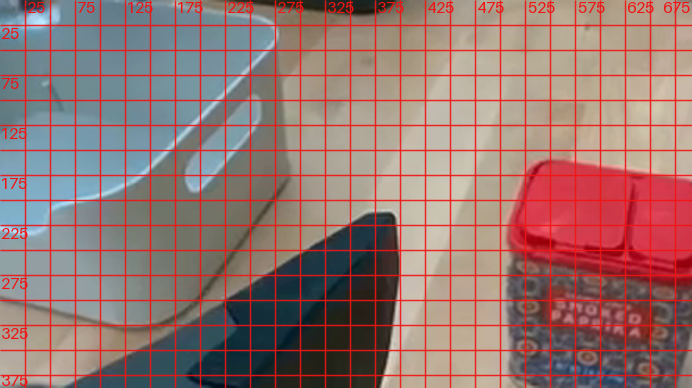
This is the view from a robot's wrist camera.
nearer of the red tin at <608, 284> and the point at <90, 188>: the red tin at <608, 284>
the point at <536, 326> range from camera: 254 millimetres
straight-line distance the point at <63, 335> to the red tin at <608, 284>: 232 millimetres
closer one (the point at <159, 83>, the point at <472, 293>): the point at <472, 293>
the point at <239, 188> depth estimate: 346 millimetres
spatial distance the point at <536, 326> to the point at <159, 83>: 255 millimetres
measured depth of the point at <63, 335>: 339 millimetres
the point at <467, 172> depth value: 378 millimetres
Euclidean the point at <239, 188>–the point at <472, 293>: 115 millimetres
